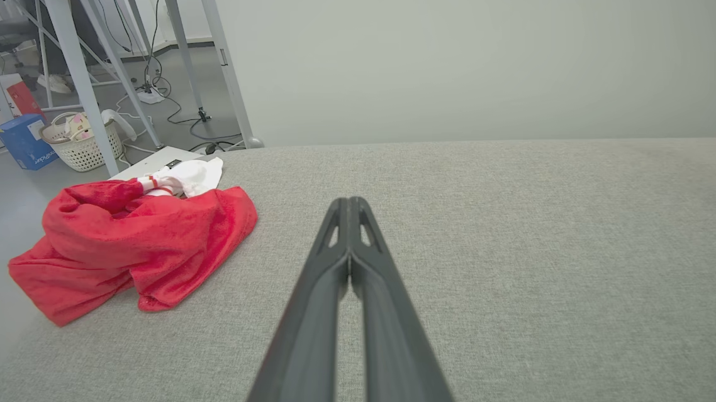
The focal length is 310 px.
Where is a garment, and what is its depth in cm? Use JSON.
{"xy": [130, 240], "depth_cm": 21.0}
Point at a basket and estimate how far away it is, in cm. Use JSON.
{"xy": [83, 146], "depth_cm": 104.0}
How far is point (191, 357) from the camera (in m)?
0.212
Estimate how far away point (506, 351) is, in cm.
19.4
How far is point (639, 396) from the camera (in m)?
0.166
